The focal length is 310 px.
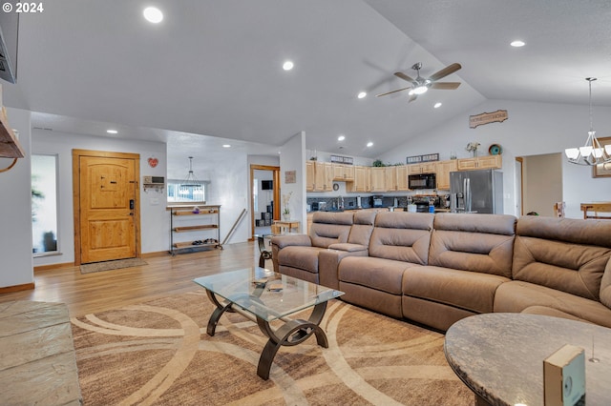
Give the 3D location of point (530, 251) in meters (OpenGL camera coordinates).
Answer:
(1.86, -0.40, -2.53)

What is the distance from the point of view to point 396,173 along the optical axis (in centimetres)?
862

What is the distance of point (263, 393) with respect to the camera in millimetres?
1851

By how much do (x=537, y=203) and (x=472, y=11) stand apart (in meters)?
6.91

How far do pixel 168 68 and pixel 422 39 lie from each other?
11.3 ft

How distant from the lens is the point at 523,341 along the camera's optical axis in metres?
1.15

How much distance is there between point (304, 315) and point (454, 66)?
3491mm

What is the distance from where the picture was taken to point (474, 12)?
9.91 ft

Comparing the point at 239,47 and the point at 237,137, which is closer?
the point at 239,47

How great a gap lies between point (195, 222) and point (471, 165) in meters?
6.68

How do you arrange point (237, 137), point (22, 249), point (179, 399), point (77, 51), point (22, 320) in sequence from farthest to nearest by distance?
point (237, 137) → point (22, 249) → point (77, 51) → point (179, 399) → point (22, 320)

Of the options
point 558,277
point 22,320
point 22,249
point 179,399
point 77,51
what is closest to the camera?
point 22,320

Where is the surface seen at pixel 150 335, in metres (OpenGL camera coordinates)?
(-1.35, -1.16, -2.65)

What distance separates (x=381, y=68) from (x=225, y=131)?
305 centimetres

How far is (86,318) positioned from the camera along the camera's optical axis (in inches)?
119

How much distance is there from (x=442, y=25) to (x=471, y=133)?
186 inches

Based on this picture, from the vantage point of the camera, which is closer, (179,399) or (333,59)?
(179,399)

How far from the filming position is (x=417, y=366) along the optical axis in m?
2.10

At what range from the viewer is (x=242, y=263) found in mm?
5527

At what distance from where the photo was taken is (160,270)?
5.14 m

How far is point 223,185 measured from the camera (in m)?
9.44

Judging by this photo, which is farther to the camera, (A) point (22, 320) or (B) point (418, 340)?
(B) point (418, 340)

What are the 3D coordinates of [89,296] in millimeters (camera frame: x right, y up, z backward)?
(-2661, -1157, -3754)
